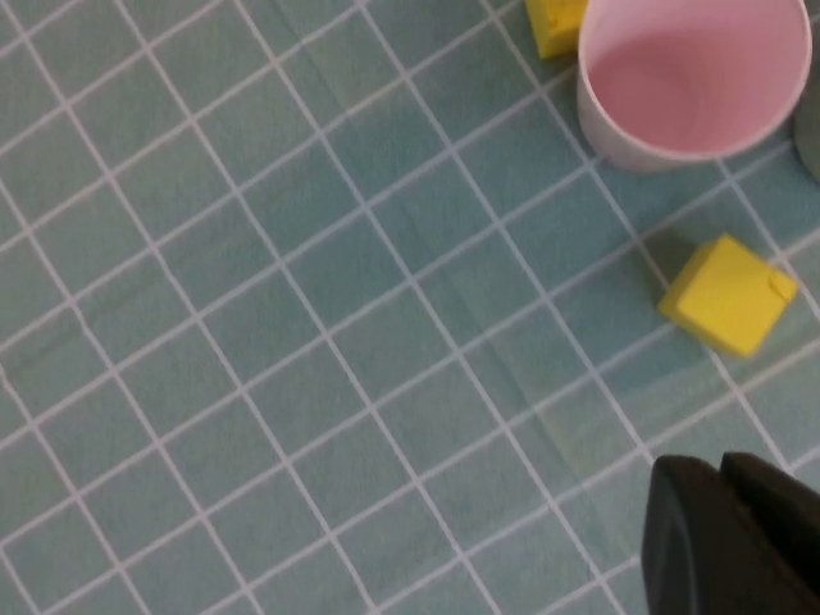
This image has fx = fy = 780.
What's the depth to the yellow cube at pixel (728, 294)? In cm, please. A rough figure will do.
32 cm
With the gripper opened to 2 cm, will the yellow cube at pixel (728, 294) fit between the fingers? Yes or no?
No
